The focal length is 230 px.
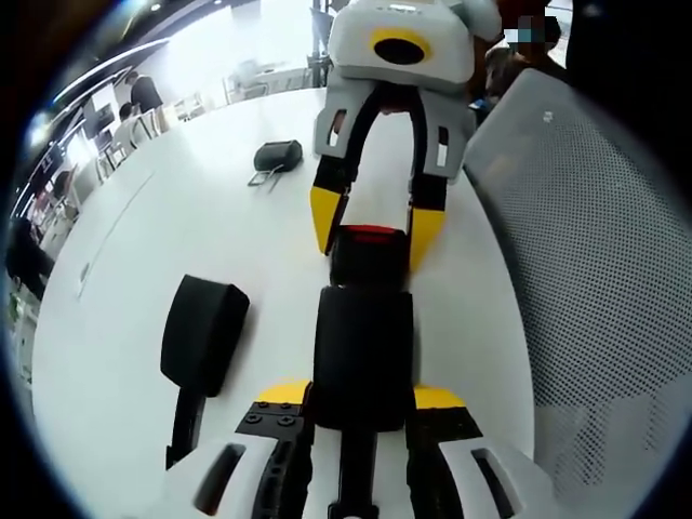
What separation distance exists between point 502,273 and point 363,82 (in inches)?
6.99

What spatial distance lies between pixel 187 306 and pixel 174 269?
8.4 centimetres

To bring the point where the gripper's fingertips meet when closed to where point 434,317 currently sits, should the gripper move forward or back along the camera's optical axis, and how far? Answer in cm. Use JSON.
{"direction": "forward", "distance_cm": 2.9}

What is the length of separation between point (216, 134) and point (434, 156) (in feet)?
1.514

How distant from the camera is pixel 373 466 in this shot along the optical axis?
0.092 meters

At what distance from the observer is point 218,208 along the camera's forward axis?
0.673ft

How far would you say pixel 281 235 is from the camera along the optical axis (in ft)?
0.597

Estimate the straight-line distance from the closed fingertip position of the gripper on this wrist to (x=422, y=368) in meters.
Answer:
0.038

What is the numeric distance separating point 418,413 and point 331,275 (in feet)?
0.325

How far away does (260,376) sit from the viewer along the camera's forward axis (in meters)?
0.123

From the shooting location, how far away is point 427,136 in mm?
121

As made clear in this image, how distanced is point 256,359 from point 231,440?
3.32 inches

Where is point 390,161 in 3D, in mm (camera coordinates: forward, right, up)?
(244, 39, 135)

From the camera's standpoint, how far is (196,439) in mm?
94

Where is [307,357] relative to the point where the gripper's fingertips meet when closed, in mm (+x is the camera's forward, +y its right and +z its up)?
(15, -34, 9)

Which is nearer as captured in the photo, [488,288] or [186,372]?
[186,372]

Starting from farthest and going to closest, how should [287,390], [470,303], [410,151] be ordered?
[410,151]
[470,303]
[287,390]

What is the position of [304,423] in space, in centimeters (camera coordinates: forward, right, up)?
(6.6, -1.8, -5.1)

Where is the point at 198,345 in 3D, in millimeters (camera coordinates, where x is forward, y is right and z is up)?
(105, -92, -40)

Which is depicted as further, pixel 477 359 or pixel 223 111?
pixel 223 111

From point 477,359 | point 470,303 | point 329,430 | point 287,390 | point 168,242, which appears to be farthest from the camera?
point 168,242

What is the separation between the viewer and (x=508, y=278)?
0.160 metres

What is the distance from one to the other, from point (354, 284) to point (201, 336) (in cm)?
9.9

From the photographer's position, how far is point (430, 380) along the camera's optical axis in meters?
0.123

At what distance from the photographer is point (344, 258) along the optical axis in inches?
5.66

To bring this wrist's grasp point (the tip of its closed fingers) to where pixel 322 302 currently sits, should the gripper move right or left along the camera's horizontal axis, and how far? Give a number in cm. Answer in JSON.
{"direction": "left", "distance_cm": 2.2}
